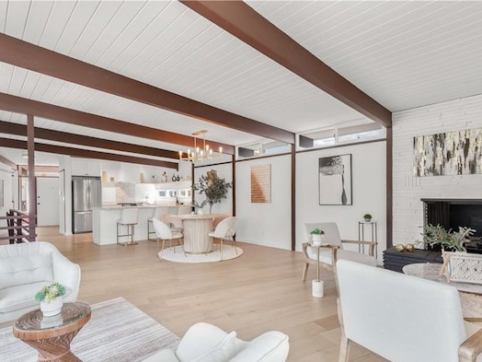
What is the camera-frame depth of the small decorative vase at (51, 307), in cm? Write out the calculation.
Opposite edges: (40, 309), (63, 303)
True size across the view ≈ 16.5 cm
Apparent size = sqrt((63 - 40)^2 + (309 - 303)^2) = 24 px
Focal length ≈ 280 px
Depth = focal length * true size / apparent size = 280 * 16.5 / 24 = 192.5 cm
